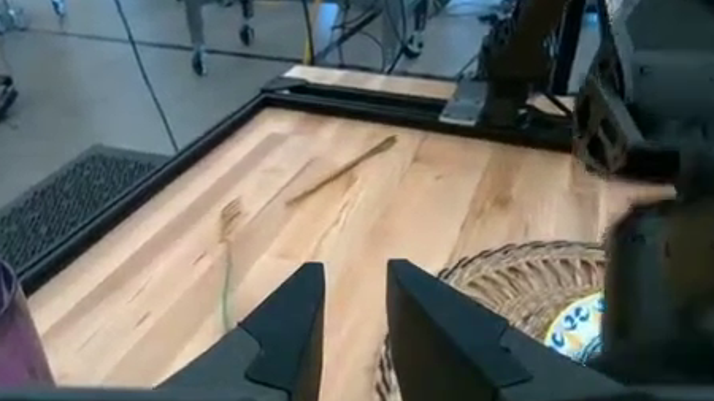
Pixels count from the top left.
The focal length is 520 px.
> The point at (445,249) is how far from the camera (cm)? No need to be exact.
54
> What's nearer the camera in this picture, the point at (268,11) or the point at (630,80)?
point at (630,80)
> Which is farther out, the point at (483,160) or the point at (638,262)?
point at (483,160)
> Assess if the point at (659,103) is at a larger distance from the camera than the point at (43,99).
no
